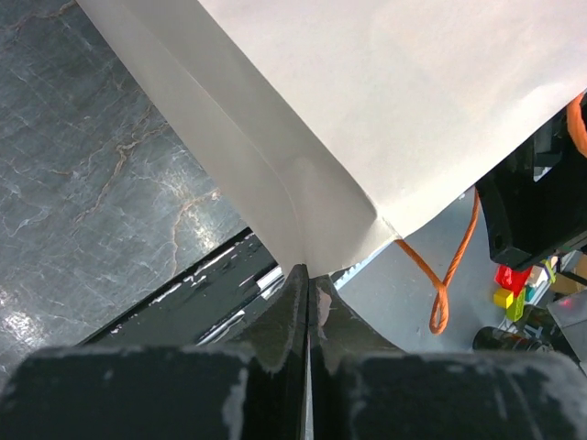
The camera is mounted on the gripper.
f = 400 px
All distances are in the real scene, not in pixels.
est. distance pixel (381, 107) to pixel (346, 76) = 0.012 metres
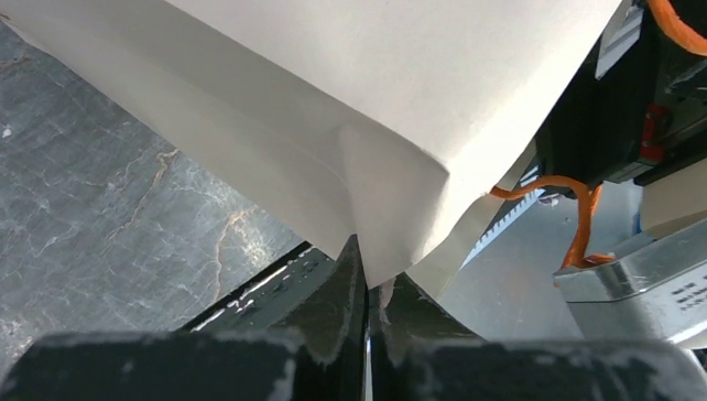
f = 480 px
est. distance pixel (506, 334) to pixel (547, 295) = 0.093 metres
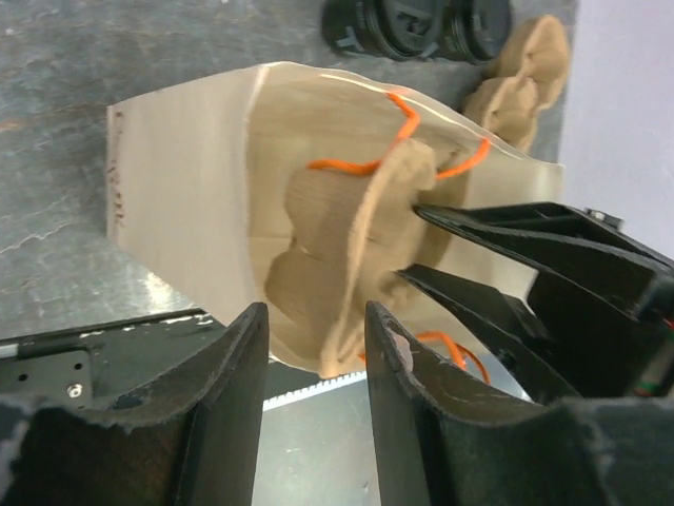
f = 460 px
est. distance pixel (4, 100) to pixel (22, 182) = 0.060 metres
